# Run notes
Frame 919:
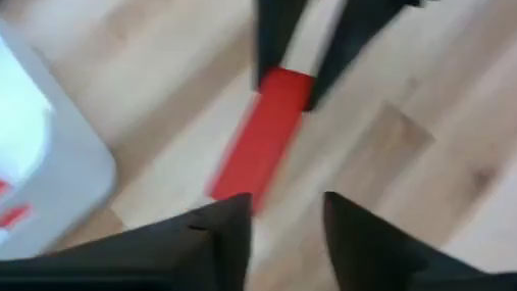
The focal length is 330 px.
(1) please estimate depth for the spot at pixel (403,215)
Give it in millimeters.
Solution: 204
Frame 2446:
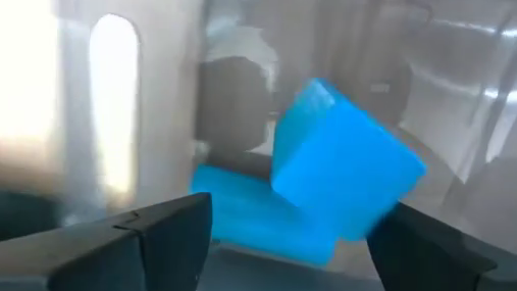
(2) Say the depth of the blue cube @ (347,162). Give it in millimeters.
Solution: 80
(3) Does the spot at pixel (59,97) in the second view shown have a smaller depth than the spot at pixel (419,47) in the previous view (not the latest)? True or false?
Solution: true
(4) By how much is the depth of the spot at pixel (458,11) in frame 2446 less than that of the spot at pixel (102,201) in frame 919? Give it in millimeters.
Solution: 98
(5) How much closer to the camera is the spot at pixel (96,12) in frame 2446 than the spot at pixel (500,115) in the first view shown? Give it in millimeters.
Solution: 81
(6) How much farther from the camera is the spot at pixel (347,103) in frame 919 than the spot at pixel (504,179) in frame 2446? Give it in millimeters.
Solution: 78
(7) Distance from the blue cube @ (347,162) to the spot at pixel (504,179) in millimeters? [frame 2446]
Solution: 118
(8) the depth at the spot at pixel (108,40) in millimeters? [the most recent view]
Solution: 139
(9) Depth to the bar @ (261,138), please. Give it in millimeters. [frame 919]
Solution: 155
